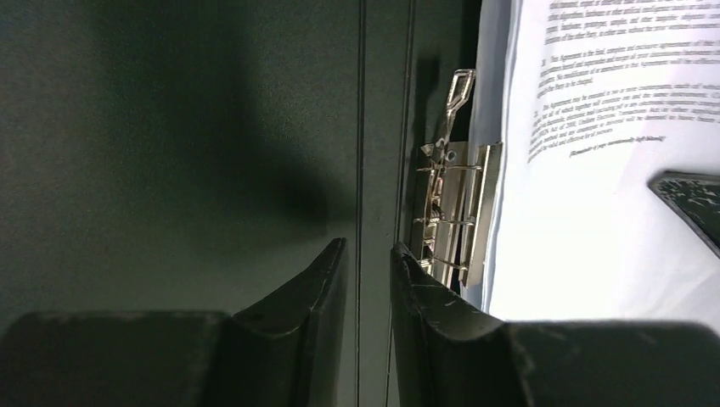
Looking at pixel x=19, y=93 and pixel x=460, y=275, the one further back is pixel x=460, y=275.
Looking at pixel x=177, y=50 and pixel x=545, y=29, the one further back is pixel x=545, y=29.
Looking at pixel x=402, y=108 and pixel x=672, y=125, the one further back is pixel x=672, y=125.
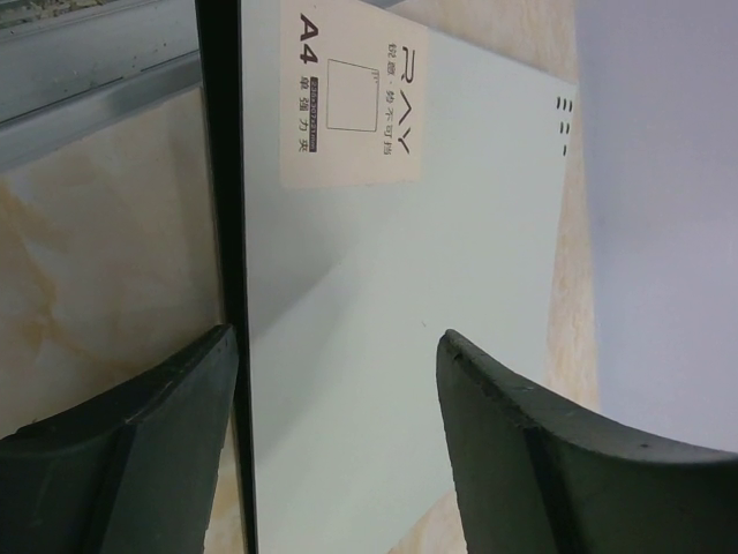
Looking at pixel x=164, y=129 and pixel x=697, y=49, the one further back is pixel x=697, y=49.
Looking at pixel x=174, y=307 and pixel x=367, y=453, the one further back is pixel x=367, y=453.
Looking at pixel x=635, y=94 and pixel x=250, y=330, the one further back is pixel x=635, y=94.
